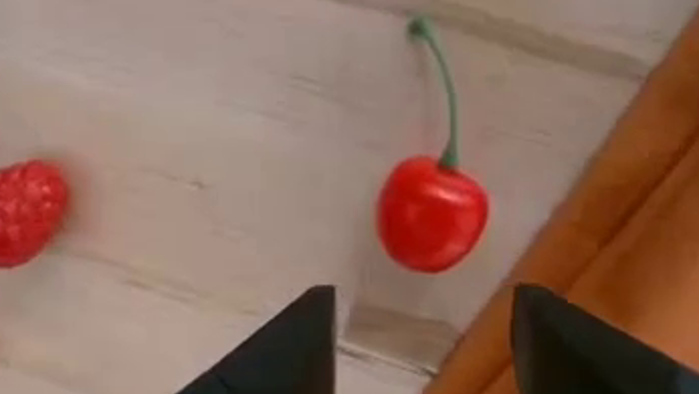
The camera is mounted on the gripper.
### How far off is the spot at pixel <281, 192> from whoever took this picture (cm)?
Roughly 16 cm

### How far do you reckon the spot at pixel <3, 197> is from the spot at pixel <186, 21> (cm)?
Roughly 6 cm

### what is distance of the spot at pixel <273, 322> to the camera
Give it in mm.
Roughly 90 mm

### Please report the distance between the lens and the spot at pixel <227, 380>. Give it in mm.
Roughly 71 mm

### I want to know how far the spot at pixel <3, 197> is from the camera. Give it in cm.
Roughly 16 cm

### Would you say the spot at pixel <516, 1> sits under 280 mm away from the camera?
Yes

